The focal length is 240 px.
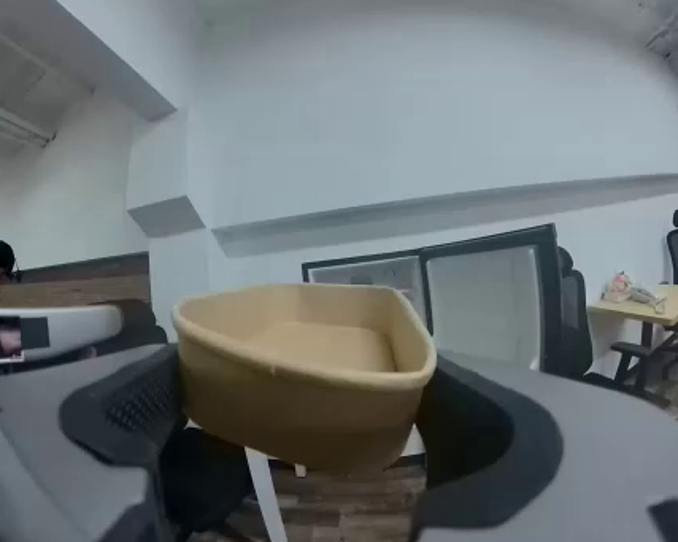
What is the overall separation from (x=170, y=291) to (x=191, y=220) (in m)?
0.401

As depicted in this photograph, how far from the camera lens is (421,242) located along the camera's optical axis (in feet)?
4.070

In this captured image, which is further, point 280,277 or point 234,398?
point 280,277

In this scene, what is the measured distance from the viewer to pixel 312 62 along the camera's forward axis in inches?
41.88

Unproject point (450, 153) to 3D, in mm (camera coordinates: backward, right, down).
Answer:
(-1065, 565, -560)

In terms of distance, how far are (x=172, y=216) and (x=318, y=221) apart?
0.767 meters

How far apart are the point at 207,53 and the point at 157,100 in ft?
2.240

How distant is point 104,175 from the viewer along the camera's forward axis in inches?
45.69

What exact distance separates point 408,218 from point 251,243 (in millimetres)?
862

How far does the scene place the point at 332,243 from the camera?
124.9 cm

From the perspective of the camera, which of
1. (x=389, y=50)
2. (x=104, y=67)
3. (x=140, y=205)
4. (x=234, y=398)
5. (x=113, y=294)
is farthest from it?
(x=113, y=294)

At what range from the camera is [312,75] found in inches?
42.01

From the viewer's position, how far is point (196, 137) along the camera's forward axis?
976 millimetres

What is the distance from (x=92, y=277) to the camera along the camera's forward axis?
1.300 metres

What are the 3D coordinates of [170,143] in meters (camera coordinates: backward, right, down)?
(-0.914, -0.836, -0.629)

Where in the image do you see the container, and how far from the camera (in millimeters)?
(302, 372), 59 millimeters

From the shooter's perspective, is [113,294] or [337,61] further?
[113,294]

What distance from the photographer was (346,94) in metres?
1.067
